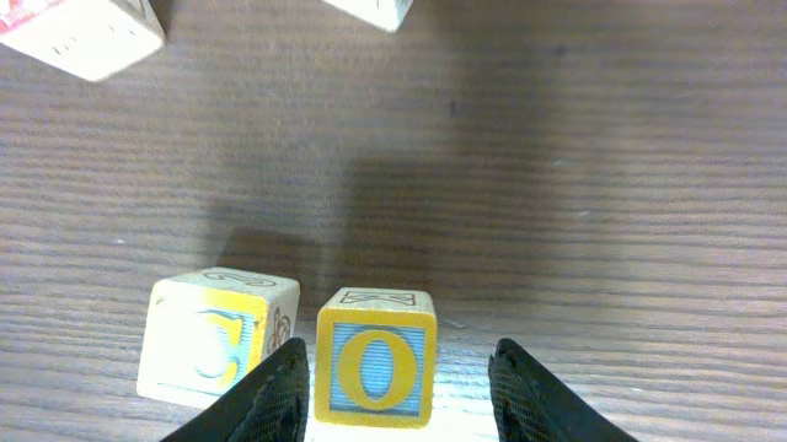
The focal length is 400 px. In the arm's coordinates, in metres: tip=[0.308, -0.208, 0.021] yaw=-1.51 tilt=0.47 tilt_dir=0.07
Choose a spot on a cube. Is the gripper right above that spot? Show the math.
Cube: at (223, 311)
Going straight down, the gripper lands at: (392, 360)
Offset right in the picture ≈ -0.042 m
Offset up in the picture ≈ 0.012 m
Picture right, in the arm's axes = (cos(yaw), sin(yaw)) = (cos(-1.51), sin(-1.51)) = (0.061, -0.998)
Picture up, in the arm's axes = (-sin(yaw), cos(yaw)) = (0.998, 0.061)
Move = offset right × picture right + offset up × picture up = -0.042 × (0.061, -0.998) + 0.012 × (0.998, 0.061) = (0.009, 0.043) m
Target = tip + move = (0.308, -0.208) + (0.009, 0.043) = (0.317, -0.165) m
Length of the move = √(0.009² + 0.043²) = 0.044 m
Lined up (within 0.02 m)? 0.044 ≥ 0.02, so no
